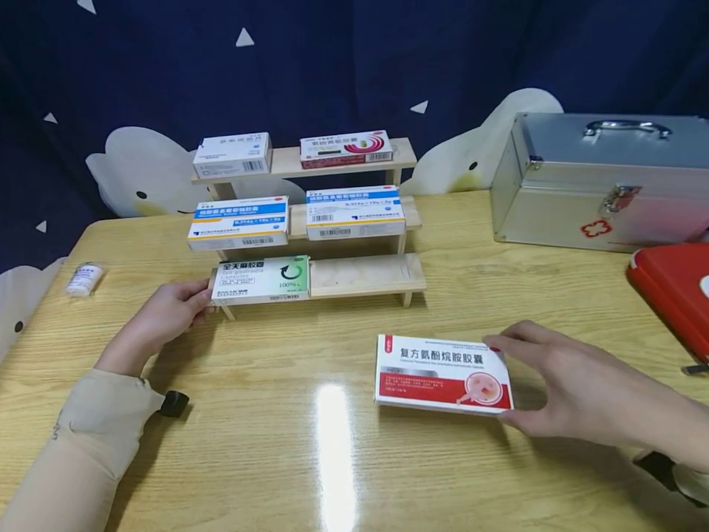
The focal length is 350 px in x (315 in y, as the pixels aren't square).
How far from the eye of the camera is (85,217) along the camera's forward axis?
632 mm

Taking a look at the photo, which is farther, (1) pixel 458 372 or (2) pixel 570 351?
(1) pixel 458 372

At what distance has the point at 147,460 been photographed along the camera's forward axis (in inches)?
14.80

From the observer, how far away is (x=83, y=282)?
0.520 meters

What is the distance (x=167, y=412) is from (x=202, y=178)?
32.0cm

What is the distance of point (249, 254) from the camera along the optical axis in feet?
1.950

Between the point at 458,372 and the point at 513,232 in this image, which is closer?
the point at 458,372

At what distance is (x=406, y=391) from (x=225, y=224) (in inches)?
11.93

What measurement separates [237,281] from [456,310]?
302 millimetres

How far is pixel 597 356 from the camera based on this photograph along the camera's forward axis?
0.298m

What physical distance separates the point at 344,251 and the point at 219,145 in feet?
0.837

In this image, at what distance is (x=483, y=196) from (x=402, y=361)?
0.436 meters

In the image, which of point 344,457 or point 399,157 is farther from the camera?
point 399,157

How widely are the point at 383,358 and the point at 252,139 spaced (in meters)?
0.346

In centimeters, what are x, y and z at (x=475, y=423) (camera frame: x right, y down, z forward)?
(13.3, 19.2, 40.1)

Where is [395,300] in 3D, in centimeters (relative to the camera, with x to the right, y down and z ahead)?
(5.8, 5.5, 51.5)

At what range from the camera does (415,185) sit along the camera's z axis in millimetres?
654

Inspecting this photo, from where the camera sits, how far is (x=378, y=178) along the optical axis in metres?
0.628

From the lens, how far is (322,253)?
0.584 m

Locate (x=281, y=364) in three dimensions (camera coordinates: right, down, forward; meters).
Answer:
(-0.093, 0.140, 0.449)

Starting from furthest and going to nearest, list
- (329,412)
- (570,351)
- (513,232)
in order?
(513,232) > (329,412) > (570,351)

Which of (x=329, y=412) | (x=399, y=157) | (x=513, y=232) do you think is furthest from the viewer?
(x=513, y=232)

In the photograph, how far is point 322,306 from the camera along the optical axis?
1.667 feet
